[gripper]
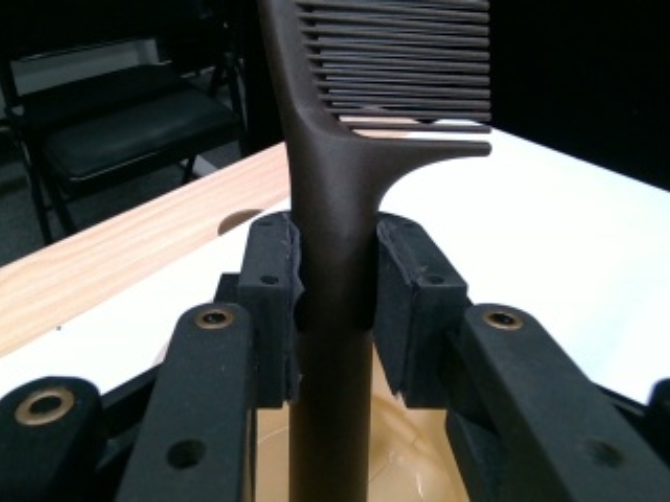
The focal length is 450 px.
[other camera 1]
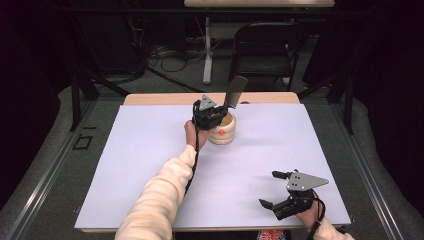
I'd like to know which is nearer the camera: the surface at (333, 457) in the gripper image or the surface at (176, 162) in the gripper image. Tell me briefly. The surface at (333, 457) in the gripper image is closer to the camera.
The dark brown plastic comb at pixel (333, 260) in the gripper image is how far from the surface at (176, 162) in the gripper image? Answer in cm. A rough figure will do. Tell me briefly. About 89 cm.
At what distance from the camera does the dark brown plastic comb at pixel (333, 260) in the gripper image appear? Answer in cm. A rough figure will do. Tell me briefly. It's roughly 10 cm from the lens.
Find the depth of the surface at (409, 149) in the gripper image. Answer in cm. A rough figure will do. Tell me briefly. Close to 10 cm.
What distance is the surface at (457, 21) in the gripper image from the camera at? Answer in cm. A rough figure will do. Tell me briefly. About 10 cm.
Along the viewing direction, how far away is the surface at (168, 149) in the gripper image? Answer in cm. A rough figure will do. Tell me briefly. Maybe 88 cm.
